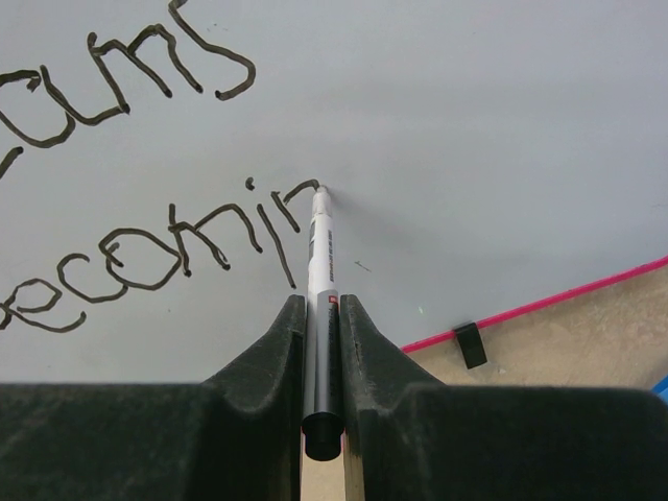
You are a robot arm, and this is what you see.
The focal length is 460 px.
Prompt: Please tell me whether pixel (x=280, y=395) or pixel (x=453, y=117) is farther from the camera.
(A) pixel (x=280, y=395) (B) pixel (x=453, y=117)
Response: (B) pixel (x=453, y=117)

Prompt: Please tell me whether pixel (x=573, y=121) or pixel (x=318, y=333) is farther from the camera.
(A) pixel (x=573, y=121) (B) pixel (x=318, y=333)
Response: (A) pixel (x=573, y=121)

Prompt: Please tell me whether pixel (x=213, y=136) or pixel (x=201, y=309) is farther from the camera.
(A) pixel (x=213, y=136) (B) pixel (x=201, y=309)
Response: (B) pixel (x=201, y=309)

Prompt: Find the depth of pixel (x=652, y=65).
(A) 6cm (B) 18cm (C) 10cm
Response: (B) 18cm

